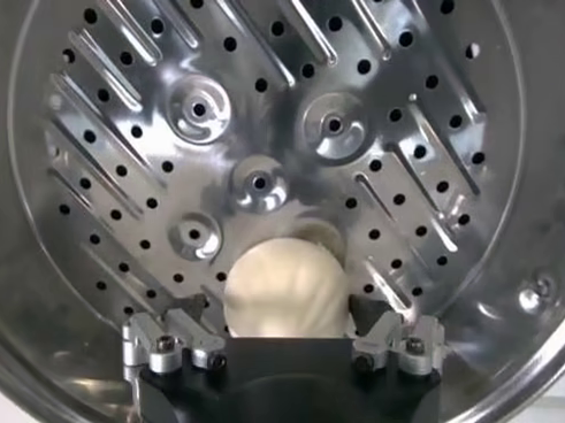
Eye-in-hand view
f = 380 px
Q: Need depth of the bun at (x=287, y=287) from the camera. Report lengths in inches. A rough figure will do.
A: 9 inches.
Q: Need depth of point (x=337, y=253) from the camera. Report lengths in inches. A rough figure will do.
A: 9 inches.
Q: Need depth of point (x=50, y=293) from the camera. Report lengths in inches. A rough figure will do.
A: 9 inches.
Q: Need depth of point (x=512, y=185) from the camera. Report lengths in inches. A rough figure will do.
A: 8 inches.
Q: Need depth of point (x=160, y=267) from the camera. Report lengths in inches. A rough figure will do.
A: 9 inches.
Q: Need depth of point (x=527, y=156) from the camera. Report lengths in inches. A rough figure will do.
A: 8 inches.
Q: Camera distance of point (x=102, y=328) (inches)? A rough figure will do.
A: 9 inches.
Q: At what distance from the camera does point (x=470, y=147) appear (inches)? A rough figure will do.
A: About 8 inches.
